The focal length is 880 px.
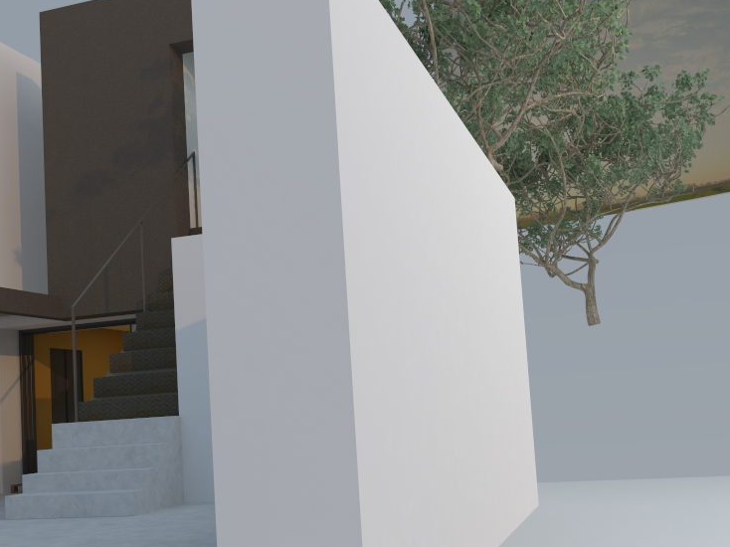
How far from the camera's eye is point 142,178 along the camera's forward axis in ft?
33.5

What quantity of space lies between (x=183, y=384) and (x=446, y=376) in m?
3.94

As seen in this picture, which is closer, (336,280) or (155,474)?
(336,280)

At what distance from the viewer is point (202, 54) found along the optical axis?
2.97m

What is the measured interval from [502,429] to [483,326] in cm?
71

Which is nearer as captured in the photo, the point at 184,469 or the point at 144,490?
the point at 144,490

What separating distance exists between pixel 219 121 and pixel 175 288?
4.73 m

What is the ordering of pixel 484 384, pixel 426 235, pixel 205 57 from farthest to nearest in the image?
pixel 484 384 → pixel 426 235 → pixel 205 57

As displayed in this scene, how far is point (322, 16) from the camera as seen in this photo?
2856mm

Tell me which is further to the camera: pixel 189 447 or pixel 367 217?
pixel 189 447

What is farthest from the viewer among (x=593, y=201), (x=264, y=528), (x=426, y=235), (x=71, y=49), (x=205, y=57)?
(x=593, y=201)

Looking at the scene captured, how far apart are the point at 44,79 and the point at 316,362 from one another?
9.29 m

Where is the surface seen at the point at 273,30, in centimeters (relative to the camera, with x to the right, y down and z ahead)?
(-30, -78, 290)

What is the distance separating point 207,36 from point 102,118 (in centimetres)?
799

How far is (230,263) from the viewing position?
112 inches

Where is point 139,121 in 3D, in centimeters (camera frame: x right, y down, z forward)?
(-260, -175, 1032)

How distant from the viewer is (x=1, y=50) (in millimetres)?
11705

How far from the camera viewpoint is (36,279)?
1177 cm

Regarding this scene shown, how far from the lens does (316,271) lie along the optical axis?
2752 millimetres

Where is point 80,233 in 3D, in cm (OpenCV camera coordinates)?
(-334, -47, 1039)

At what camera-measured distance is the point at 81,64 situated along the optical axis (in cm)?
1068

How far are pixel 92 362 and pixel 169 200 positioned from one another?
3.81 meters

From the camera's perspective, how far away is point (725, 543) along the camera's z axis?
7.93 m
